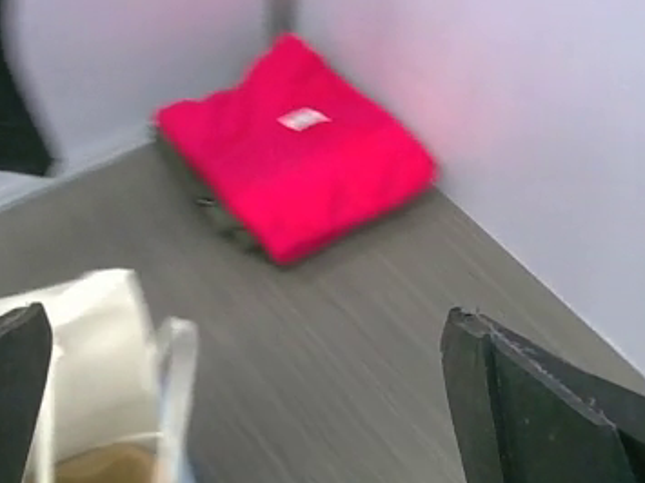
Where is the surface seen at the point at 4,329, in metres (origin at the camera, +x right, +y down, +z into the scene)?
(-0.057, 0.016, 0.122)

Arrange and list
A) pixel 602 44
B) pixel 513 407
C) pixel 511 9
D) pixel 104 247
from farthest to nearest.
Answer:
pixel 104 247 > pixel 511 9 > pixel 602 44 > pixel 513 407

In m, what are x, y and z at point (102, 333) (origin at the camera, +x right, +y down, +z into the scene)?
(-0.125, 0.052, 0.395)

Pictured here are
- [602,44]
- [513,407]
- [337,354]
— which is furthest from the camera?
[337,354]

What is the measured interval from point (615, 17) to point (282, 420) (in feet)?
1.342

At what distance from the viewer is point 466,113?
707 millimetres

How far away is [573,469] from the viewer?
0.096 metres

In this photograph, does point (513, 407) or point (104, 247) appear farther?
point (104, 247)

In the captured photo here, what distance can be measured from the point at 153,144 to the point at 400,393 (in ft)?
1.296

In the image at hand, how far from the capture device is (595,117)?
589 mm

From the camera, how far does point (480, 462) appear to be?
13.5 centimetres

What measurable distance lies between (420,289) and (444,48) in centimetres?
23.3

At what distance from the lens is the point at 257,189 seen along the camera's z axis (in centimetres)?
69.9

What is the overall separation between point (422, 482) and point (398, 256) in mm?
231

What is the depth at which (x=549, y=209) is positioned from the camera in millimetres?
676

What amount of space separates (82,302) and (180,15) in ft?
1.614

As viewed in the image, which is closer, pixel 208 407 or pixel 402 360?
pixel 208 407

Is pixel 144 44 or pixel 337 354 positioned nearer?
pixel 337 354

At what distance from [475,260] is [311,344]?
197mm

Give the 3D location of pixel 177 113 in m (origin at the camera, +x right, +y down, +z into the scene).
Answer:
(-0.159, -0.140, 0.767)

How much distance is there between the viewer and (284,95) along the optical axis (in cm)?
80.4

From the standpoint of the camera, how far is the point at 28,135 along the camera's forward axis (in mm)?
331

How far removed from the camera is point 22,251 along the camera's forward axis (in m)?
0.695
